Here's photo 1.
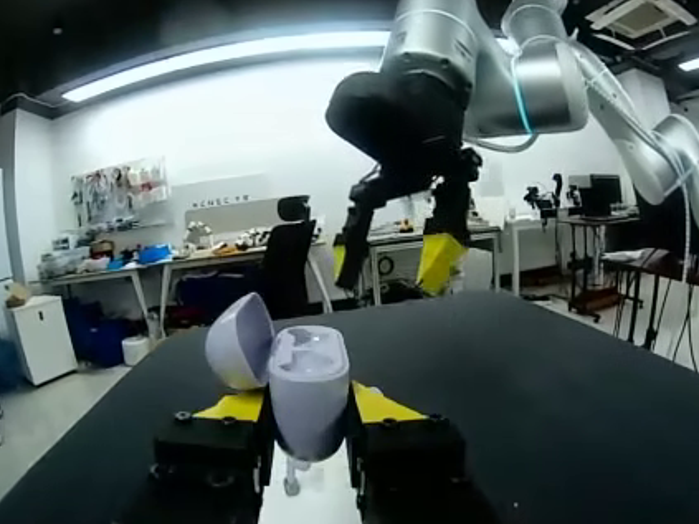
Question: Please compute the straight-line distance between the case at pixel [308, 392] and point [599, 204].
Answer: Taking depth into account, the case at pixel [308, 392] and point [599, 204] are 3.07m apart.

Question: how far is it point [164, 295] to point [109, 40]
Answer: Taking depth into account, point [164, 295] and point [109, 40] are 2.45m apart.

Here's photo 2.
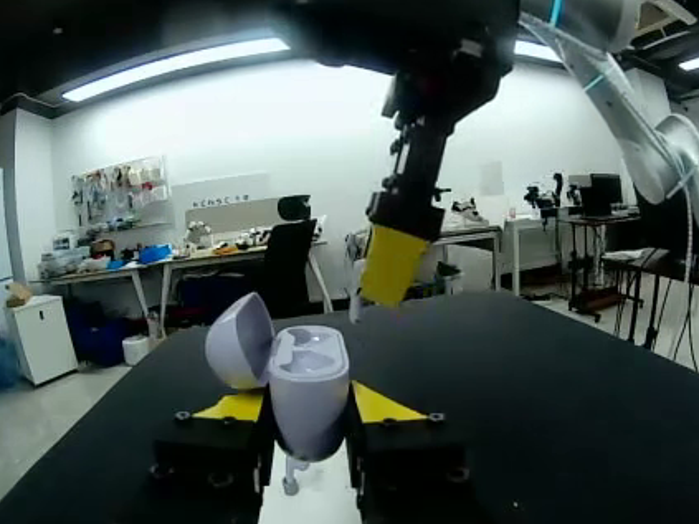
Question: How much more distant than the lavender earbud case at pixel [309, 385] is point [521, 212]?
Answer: Relative to the camera, point [521, 212] is deeper than the lavender earbud case at pixel [309, 385] by 2.98m.

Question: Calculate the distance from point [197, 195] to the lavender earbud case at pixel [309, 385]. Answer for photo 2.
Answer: Point [197, 195] and the lavender earbud case at pixel [309, 385] sit about 3.17m from each other.

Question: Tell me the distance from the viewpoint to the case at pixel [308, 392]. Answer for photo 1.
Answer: Relative to the camera, the case at pixel [308, 392] sits at a depth of 0.09m.

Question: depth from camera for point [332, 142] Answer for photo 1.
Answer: Point [332, 142] lies at roughly 3.00m from the camera.

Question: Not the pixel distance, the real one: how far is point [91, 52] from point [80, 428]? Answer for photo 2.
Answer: The Euclidean distance from point [91, 52] to point [80, 428] measures 3.54m.

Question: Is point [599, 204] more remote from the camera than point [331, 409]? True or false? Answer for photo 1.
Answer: True.

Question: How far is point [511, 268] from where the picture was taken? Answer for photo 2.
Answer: The camera sees point [511, 268] at a depth of 3.15m.

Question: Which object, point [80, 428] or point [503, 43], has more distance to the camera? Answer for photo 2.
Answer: Of the two, point [80, 428] and point [503, 43], the farther is point [80, 428].

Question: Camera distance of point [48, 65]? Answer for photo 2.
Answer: The distance between the camera and point [48, 65] comes out to 2.06m.

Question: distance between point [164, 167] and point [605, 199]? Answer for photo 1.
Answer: The 3D distance between point [164, 167] and point [605, 199] comes to 3.92m.

